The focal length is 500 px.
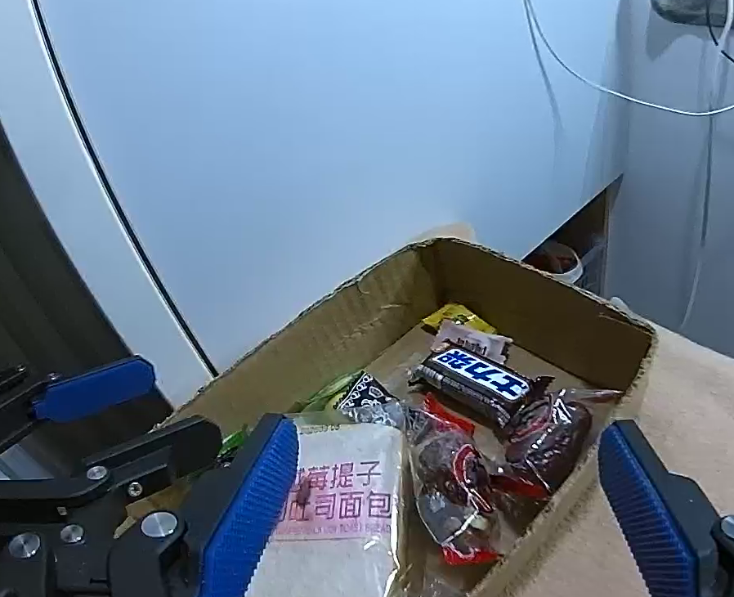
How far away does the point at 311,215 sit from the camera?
1.166ft

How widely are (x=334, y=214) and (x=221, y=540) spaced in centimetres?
31.0

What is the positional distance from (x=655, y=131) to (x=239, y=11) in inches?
22.59

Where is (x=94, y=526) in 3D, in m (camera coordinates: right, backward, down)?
(-0.073, -0.107, 0.058)

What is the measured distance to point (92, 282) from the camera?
0.261 m

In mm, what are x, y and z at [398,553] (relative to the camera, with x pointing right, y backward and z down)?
(10, -180, 100)

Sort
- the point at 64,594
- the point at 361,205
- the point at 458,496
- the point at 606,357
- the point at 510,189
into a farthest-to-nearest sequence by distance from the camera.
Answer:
the point at 510,189, the point at 361,205, the point at 606,357, the point at 458,496, the point at 64,594

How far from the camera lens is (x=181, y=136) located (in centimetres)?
27.1

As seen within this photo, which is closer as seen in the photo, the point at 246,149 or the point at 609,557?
the point at 609,557

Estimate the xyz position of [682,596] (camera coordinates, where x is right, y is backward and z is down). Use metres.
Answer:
(0.048, -0.058, 0.048)

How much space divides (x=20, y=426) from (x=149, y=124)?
0.175m

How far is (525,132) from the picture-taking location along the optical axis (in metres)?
0.477

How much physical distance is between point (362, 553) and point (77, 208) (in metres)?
0.223

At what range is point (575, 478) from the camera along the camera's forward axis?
17.2 cm

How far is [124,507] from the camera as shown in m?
0.123

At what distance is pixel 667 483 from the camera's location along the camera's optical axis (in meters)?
0.078

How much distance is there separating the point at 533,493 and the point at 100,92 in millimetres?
290

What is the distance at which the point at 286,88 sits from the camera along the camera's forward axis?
0.303 meters

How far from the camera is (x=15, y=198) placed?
22.5cm

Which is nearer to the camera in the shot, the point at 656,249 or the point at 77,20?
the point at 77,20

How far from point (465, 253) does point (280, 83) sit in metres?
0.159

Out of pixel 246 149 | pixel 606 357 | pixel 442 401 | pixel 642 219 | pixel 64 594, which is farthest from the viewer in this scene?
pixel 642 219

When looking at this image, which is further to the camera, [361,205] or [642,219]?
[642,219]
